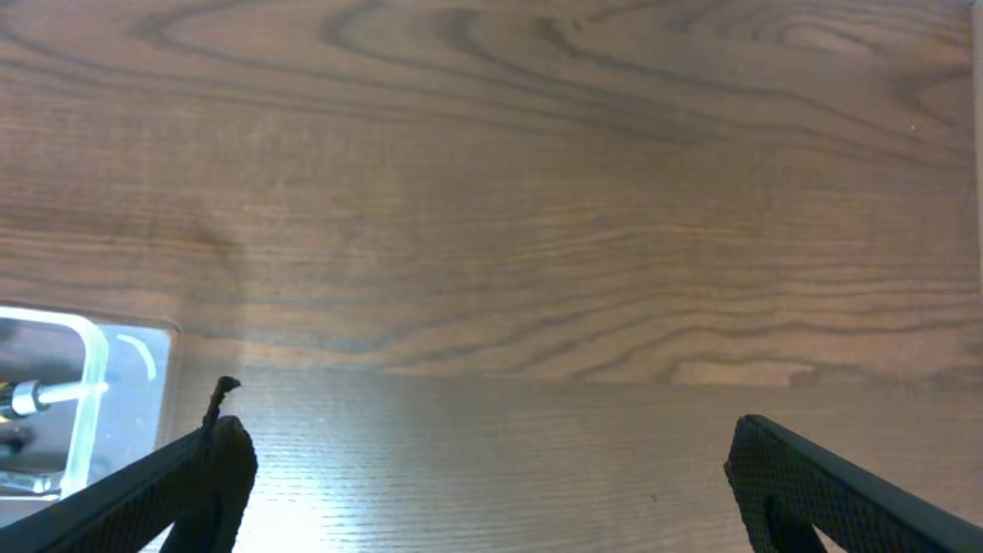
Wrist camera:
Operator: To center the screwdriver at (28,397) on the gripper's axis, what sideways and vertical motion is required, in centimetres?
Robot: 31.5 centimetres to the left; 14.6 centimetres down
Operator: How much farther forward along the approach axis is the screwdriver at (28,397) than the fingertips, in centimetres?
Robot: 19.8 centimetres
